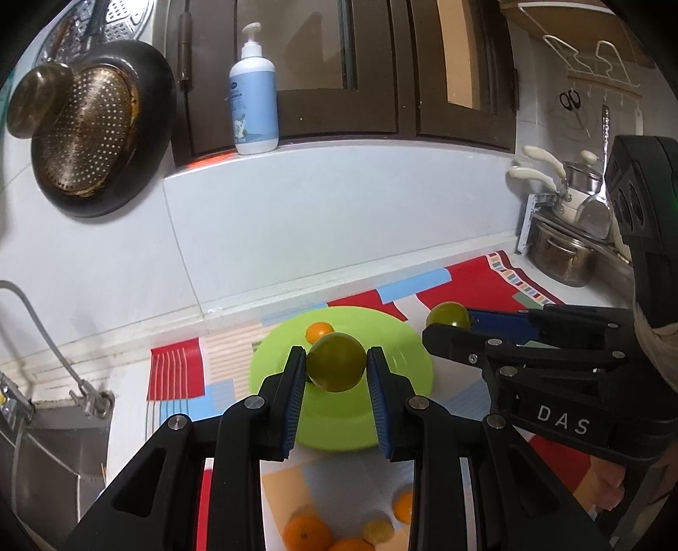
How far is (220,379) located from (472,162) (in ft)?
1.79

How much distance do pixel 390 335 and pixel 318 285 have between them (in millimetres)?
135

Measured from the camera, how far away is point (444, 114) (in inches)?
15.54

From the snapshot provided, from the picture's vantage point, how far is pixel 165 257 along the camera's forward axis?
290 mm

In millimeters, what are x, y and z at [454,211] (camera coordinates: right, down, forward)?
(222, -143, 439)

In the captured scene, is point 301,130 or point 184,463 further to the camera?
point 301,130

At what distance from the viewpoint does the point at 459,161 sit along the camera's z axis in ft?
1.27

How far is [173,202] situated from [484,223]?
571 mm

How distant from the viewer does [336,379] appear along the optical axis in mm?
111

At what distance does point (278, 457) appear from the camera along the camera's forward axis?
63 mm

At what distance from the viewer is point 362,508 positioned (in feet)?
0.56

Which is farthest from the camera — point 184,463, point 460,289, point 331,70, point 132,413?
point 460,289

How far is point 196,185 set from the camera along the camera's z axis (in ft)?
0.87

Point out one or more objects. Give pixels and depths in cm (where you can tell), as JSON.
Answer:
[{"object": "patterned cloth", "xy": [173, 373], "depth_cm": 29.9}, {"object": "lime-green plate", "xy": [339, 428], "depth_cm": 23.7}, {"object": "pump bottle", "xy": [254, 97], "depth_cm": 23.9}, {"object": "round green fruit", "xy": [336, 366], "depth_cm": 11.1}, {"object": "perforated strainer", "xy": [91, 127]}]

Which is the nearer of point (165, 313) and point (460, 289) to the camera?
point (165, 313)

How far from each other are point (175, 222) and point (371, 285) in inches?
12.21

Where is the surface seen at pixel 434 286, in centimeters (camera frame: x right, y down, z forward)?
(17.7, -0.2, 44.6)

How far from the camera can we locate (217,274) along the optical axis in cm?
33.3
